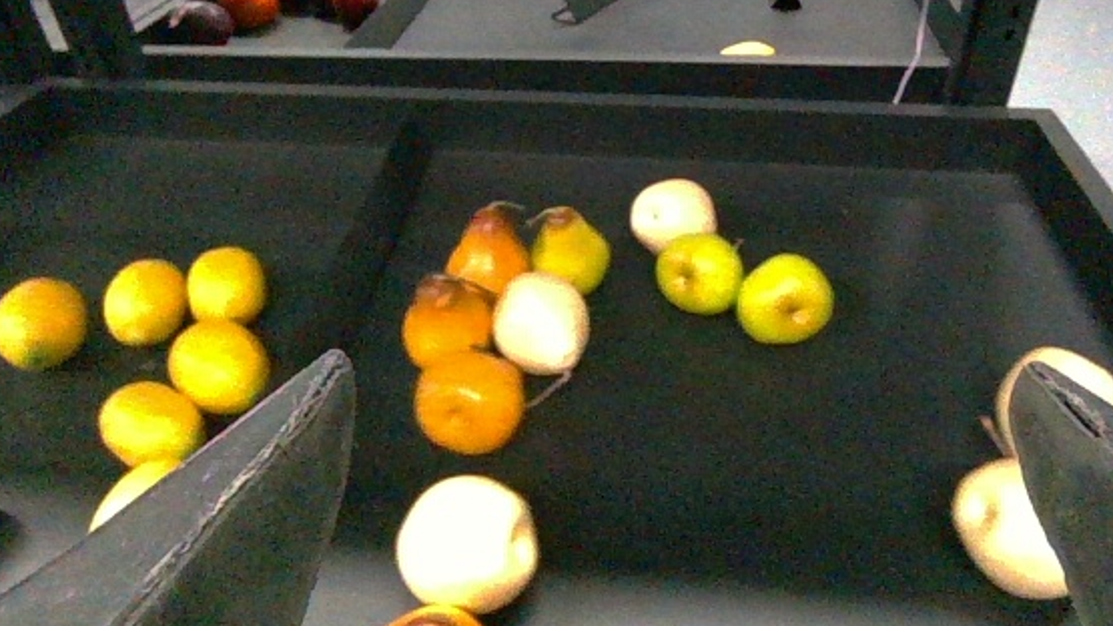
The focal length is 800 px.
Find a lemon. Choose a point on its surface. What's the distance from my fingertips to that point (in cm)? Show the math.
Where the fingertips would meet: pixel (679, 385), depth ≈ 10.0 cm
Lemon: pixel (39, 318), depth ≈ 65.4 cm
Forward = object depth - fingertip depth = 65.4 - 10.0 = 55.4 cm
Right of the fingertips ≈ -48.5 cm
Down from the fingertips ≈ 7.0 cm
Distance = √(forward² + right² + down²) = √(55.4² + (-48.5)² + 7.0²) = 74.0 cm
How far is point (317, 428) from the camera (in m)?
0.09
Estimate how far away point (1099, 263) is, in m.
0.71
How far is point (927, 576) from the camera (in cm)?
49.7
